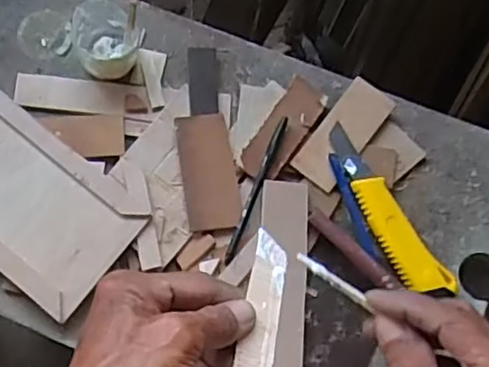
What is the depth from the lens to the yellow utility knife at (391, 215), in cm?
58.4
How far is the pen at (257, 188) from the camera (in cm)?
59.0
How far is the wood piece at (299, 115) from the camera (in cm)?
60.3
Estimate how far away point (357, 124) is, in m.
0.603
